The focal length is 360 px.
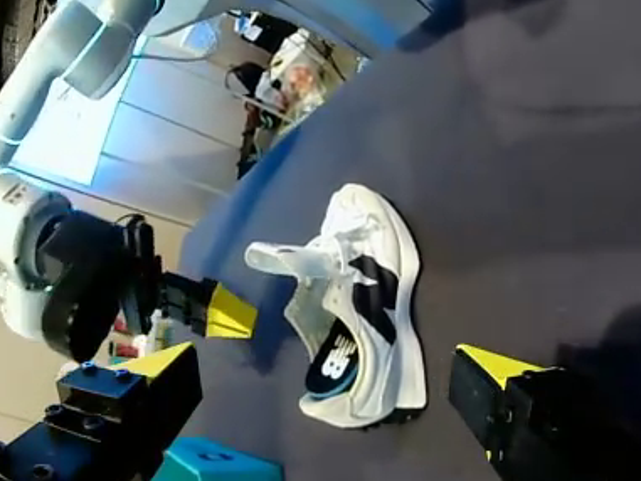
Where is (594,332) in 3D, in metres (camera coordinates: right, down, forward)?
(0.224, 0.080, 0.221)

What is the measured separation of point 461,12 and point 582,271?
1.306ft

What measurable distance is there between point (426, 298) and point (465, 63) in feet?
1.00

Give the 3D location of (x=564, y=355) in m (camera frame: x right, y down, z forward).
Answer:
(0.205, 0.102, 0.238)

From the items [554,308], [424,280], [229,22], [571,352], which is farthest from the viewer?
[229,22]

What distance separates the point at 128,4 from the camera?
0.49 metres

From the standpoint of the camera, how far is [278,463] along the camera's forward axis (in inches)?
19.52

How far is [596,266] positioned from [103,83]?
70.0cm

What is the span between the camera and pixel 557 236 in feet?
0.88

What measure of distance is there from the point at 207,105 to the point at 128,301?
9.426 feet

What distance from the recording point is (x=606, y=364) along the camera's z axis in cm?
20.5

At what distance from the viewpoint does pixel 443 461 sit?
29.6 cm

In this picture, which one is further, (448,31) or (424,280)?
(448,31)

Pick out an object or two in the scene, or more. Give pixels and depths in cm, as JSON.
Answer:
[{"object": "white shoe", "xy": [355, 300], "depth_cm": 33.8}]

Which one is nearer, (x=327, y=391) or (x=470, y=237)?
(x=327, y=391)

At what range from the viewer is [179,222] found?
2339mm

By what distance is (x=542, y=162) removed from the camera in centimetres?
29.3

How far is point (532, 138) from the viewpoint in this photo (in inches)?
12.02
